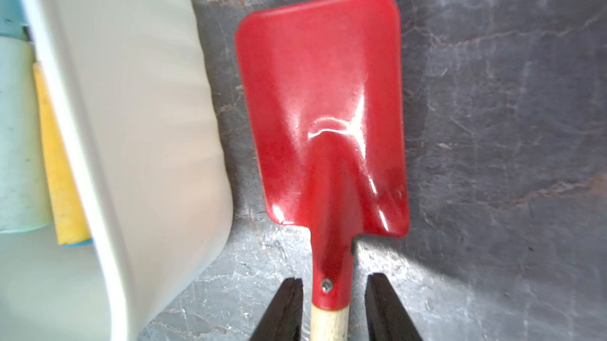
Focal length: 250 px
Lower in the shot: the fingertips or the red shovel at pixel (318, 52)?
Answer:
The fingertips.
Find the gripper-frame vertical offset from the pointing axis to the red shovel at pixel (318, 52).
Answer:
Up by 0.079 metres.
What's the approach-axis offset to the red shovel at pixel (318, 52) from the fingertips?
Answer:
0.037 metres.
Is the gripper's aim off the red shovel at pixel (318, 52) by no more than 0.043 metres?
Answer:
No
